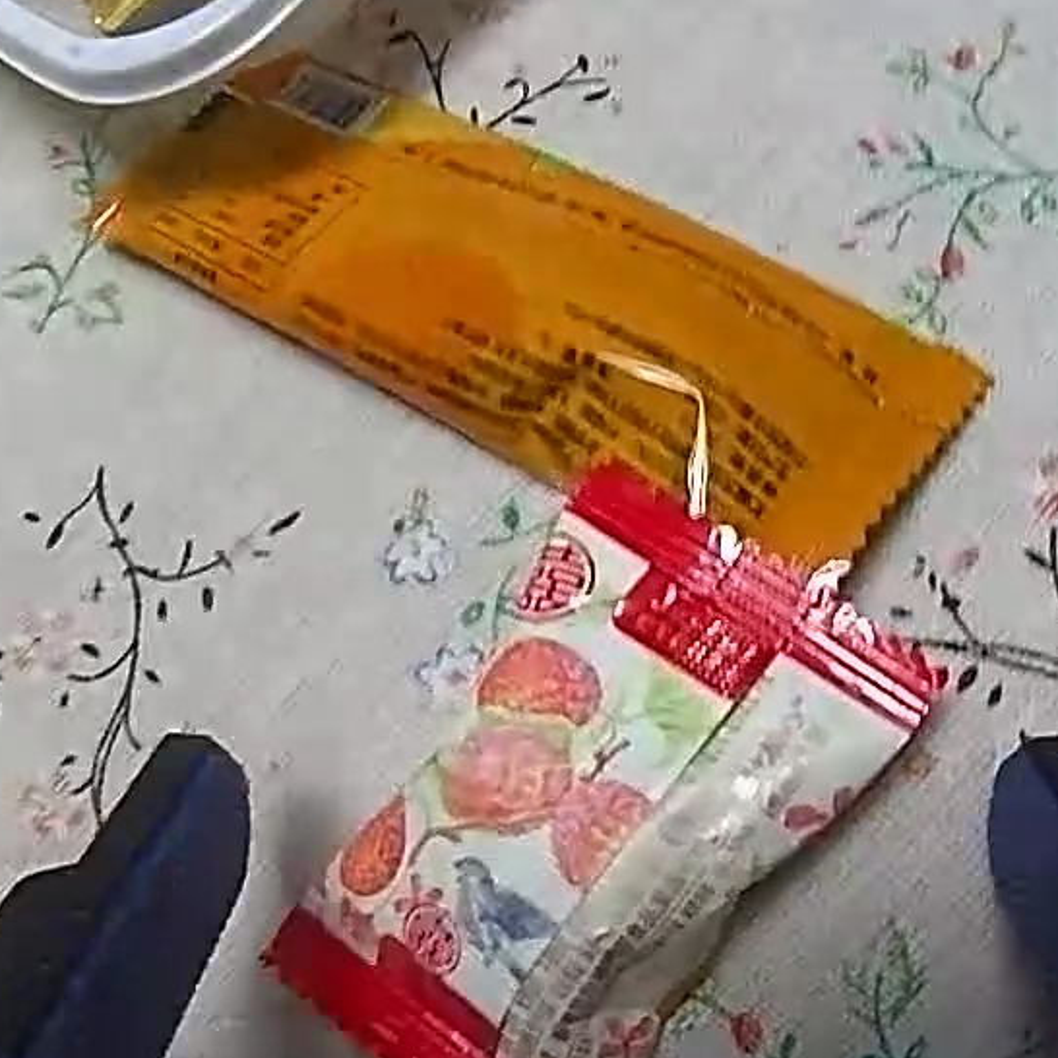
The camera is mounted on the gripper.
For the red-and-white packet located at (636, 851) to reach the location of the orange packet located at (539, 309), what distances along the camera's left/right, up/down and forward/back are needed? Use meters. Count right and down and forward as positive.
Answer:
[-0.011, -0.059, +0.024]
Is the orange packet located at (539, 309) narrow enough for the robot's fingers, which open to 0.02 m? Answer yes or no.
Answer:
no
